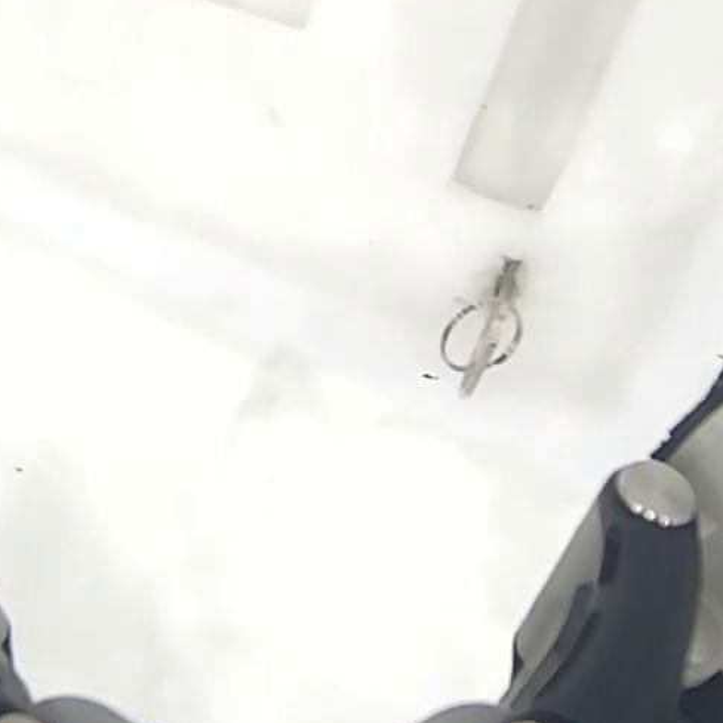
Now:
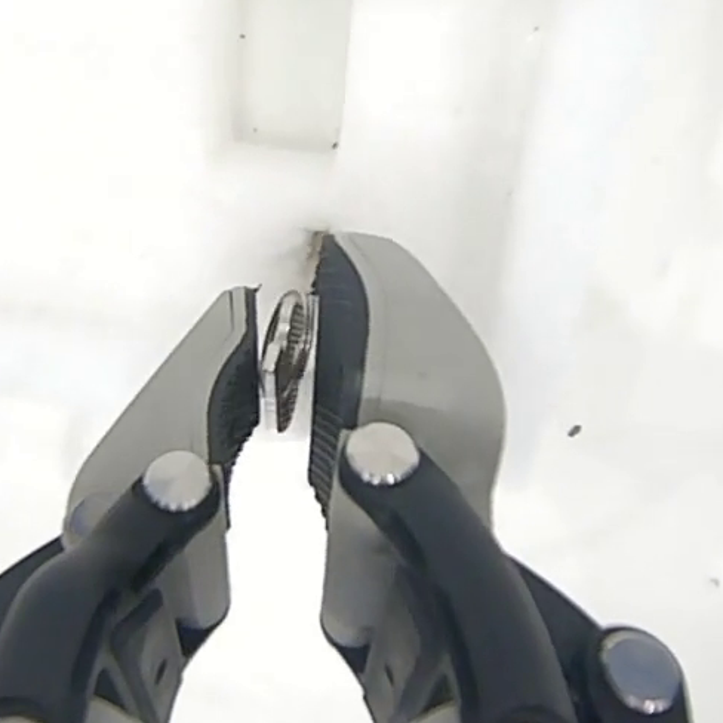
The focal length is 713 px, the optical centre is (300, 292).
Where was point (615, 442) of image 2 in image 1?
hidden
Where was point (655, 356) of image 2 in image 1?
out of view
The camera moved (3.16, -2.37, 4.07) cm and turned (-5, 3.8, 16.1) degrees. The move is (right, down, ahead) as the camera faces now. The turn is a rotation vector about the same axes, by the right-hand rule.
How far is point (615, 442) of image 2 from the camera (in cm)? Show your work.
Same point in image 1: hidden, so can't triangulate
Estimated depth: about 18.1 cm
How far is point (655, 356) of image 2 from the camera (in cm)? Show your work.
Same point in image 1: out of view, so can't triangulate
Estimated depth: about 16.9 cm
